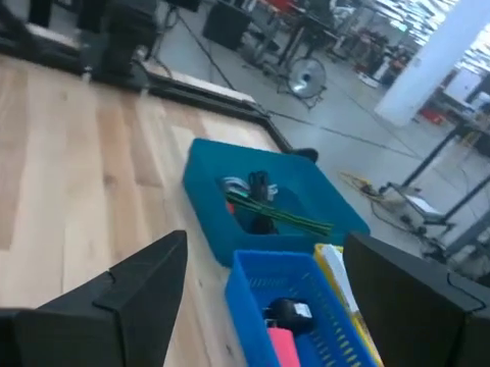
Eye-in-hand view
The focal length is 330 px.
Vertical gripper aim correction toward the red charger block (wrist cam) = Down
the red charger block horizontal offset from tool tip = Right: 0.033 m
forward fingertip travel left to the red charger block = 0.147 m
